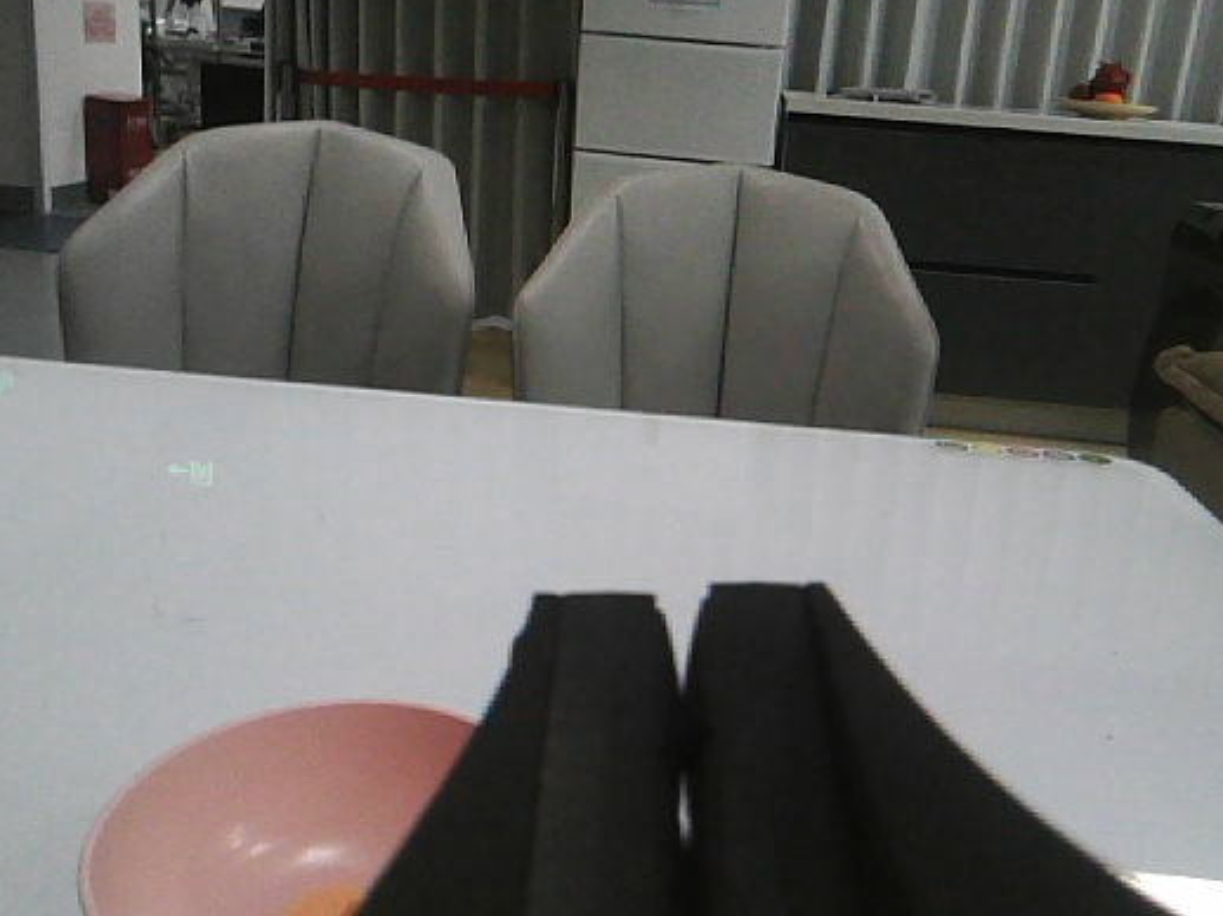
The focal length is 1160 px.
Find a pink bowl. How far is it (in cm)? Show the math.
Position in the image: (291, 801)
Opposite edges: (240, 724), (306, 890)
Size in the image = sqrt((306 - 240)^2 + (890 - 724)^2) = 179 px
Real size ≈ 5.8 cm
Distance = focal length * real size / size in the image = 1160 * 5.8 / 179 = 37.6 cm
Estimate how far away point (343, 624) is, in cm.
57.6
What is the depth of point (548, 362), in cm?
125.7
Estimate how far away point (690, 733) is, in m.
0.100
